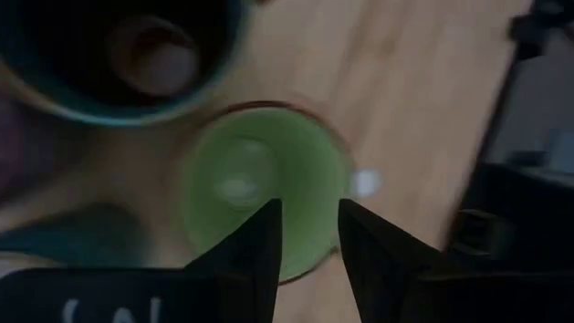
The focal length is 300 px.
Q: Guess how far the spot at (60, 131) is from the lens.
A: Approx. 7.8 in
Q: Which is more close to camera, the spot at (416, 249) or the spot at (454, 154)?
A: The spot at (416, 249)
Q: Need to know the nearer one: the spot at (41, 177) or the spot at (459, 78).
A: The spot at (41, 177)
